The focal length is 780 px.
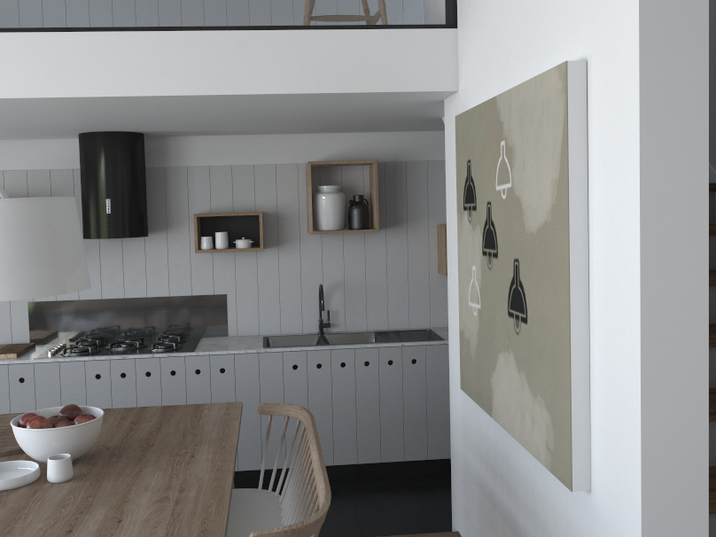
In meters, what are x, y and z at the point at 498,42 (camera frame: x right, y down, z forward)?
(0.53, -0.86, 2.98)

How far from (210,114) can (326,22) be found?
0.94 m

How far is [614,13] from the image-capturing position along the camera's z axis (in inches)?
78.8

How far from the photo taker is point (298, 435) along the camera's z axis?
16.4 ft

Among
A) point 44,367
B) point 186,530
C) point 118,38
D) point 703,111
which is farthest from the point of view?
point 44,367

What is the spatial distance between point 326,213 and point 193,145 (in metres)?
1.05

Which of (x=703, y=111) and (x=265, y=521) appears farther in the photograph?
(x=265, y=521)

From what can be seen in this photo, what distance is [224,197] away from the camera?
540 cm

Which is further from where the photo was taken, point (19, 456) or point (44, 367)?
point (44, 367)

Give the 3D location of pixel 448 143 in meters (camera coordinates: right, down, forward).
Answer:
(0.44, -0.61, 3.85)

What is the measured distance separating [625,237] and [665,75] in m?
0.40

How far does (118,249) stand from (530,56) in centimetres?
355

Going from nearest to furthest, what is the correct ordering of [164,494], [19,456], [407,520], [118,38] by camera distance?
[164,494]
[19,456]
[118,38]
[407,520]

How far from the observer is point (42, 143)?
524cm

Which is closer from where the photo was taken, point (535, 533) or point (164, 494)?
point (164, 494)

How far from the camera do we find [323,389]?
5002 mm

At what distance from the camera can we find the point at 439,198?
5574mm

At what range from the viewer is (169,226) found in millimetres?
5372

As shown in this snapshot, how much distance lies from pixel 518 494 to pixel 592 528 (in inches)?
26.9

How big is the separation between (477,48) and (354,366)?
238cm

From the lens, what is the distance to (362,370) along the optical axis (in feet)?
16.5

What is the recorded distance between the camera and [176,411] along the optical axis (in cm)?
346

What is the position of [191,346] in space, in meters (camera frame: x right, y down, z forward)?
(-1.08, 0.51, 5.06)
